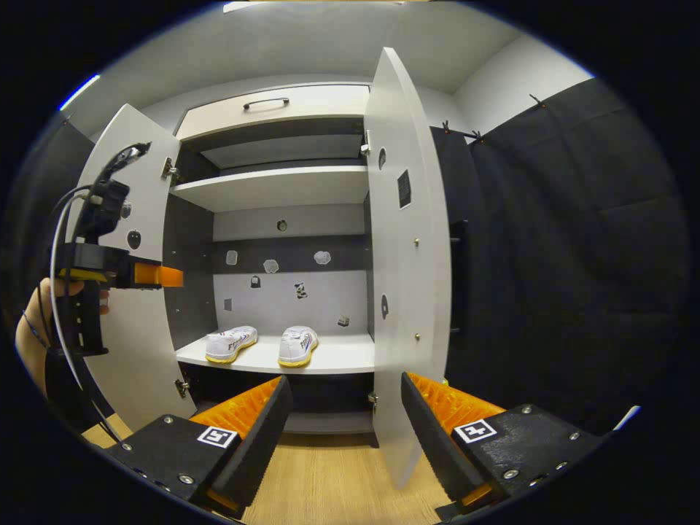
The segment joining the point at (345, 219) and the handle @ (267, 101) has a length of 47.3 cm.
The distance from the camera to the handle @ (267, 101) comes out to 42.9 cm.
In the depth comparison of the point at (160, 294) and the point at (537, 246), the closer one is the point at (160, 294).
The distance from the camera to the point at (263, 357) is 45.4 cm.
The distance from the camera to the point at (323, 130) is 51.6 cm.
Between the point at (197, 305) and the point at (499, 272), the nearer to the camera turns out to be the point at (197, 305).
